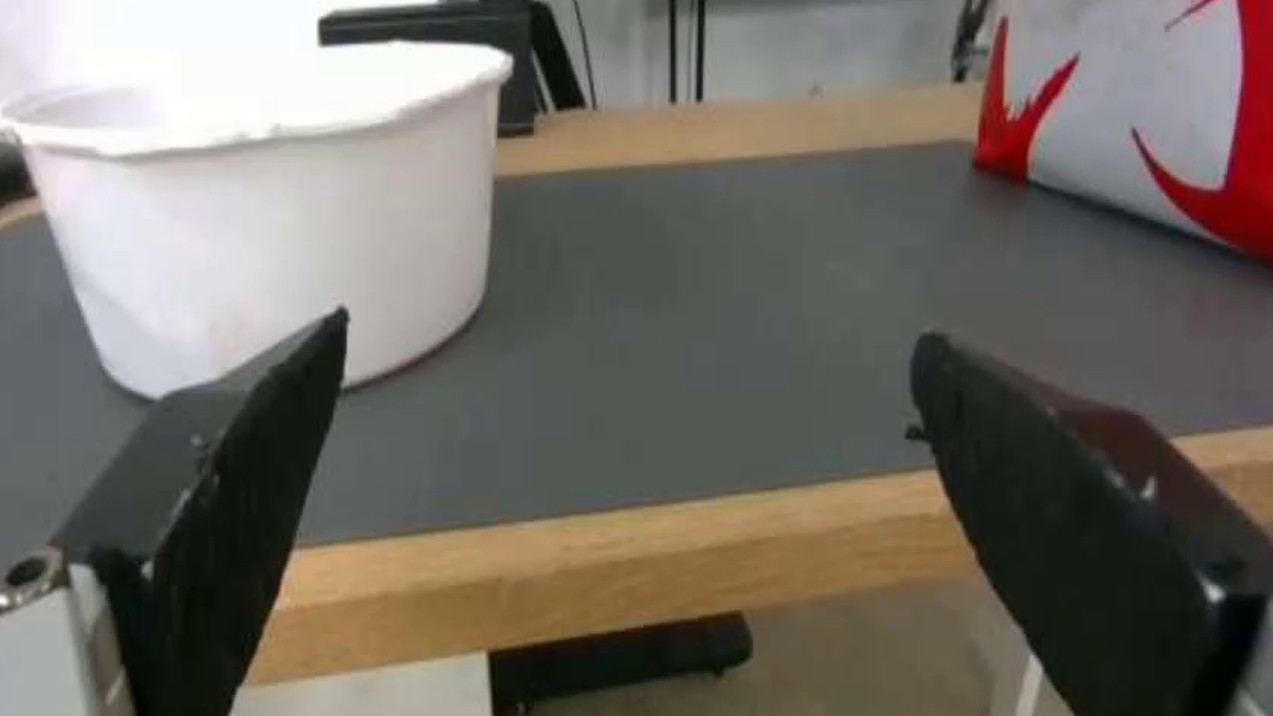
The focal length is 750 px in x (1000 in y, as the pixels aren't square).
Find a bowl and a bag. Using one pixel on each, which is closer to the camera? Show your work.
Bowl: pixel (265, 201), depth ≈ 27.4 cm
Bag: pixel (1179, 64), depth ≈ 37.9 cm
Compare the depths: 27.4 < 37.9
Closer to the camera: bowl
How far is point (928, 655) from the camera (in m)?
1.292
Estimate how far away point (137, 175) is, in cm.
26.7
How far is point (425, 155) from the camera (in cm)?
30.4
